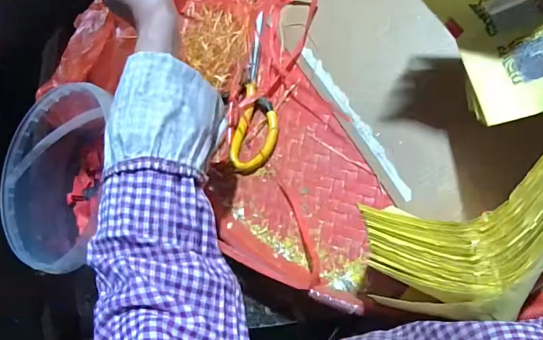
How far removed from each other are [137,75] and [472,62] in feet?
0.960

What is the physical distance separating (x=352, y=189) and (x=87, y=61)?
0.381 metres

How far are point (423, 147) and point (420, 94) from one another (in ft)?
0.202

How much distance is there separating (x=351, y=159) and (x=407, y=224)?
0.580 ft

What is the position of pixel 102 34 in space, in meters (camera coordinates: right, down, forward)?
(-0.229, -0.187, 0.505)

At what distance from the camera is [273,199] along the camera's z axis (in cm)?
47.7

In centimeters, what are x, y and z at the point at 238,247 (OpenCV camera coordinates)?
(-3.5, 7.9, 42.5)

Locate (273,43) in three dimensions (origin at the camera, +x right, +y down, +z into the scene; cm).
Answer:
(-0.2, -16.4, 52.2)

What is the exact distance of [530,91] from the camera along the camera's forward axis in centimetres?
29.2

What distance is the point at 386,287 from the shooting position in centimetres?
40.3

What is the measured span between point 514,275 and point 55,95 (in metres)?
0.536

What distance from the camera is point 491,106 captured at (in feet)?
1.002

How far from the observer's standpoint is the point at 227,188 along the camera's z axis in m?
0.483

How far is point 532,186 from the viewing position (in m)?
0.260

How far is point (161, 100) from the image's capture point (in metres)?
0.352

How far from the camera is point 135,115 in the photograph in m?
0.342

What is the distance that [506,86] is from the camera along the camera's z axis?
305 millimetres
